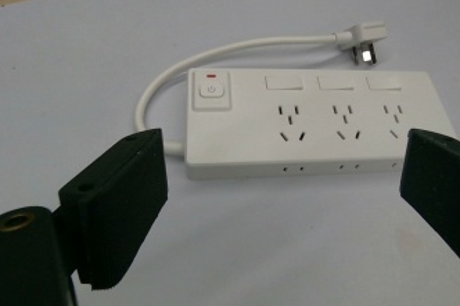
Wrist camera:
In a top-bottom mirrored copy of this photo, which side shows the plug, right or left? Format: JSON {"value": "right"}
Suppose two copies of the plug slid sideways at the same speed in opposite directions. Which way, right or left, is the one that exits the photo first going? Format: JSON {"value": "right"}
